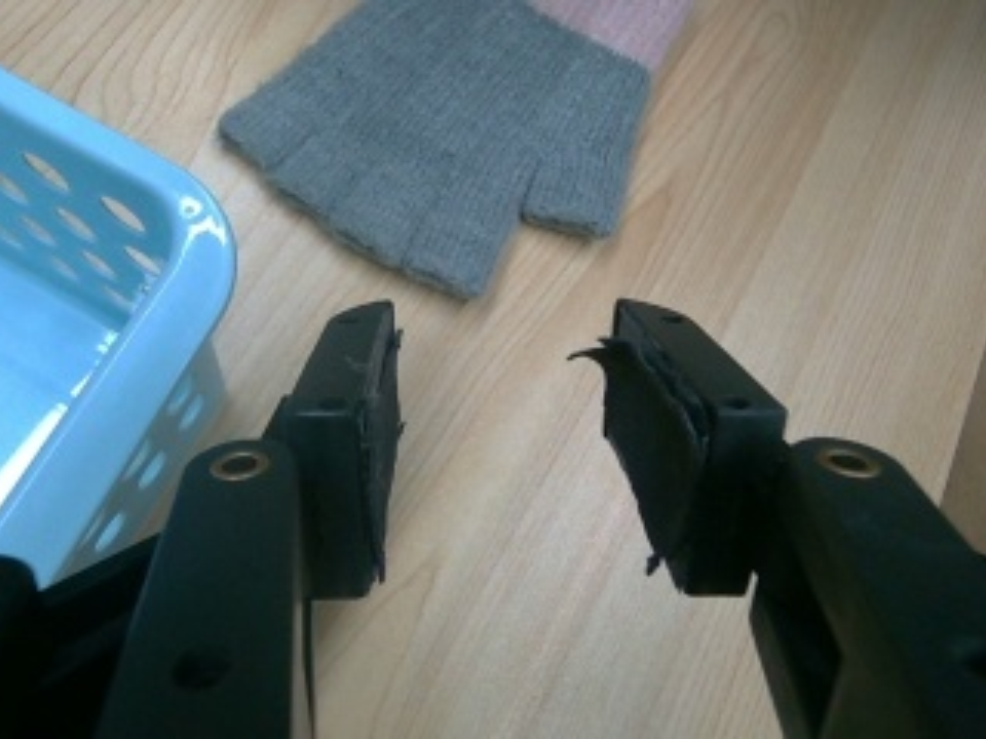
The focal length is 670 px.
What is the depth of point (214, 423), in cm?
17.1
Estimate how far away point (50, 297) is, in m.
0.172
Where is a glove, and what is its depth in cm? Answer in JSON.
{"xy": [469, 133], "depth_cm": 20.7}
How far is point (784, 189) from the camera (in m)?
0.232
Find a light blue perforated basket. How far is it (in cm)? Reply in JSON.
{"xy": [20, 247], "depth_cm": 15.7}
